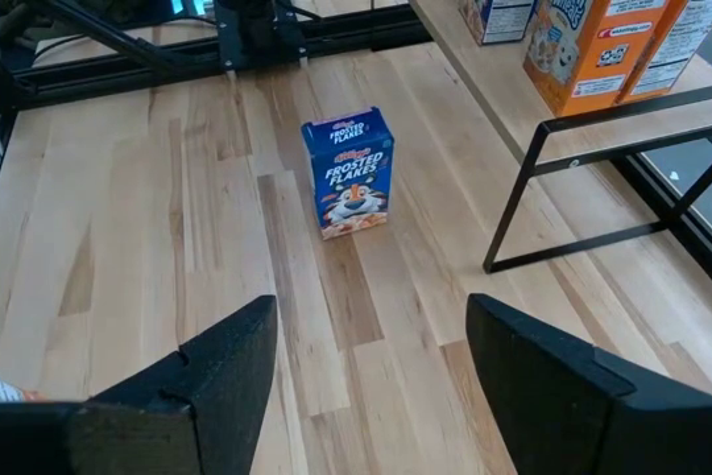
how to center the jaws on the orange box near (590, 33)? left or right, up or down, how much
152 millimeters to the right, then 83 millimeters up.
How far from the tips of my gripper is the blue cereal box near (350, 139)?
271 millimeters.
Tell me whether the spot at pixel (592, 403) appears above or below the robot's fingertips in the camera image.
Below.
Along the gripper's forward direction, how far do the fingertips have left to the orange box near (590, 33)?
207 millimeters.
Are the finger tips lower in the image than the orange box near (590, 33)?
Yes.
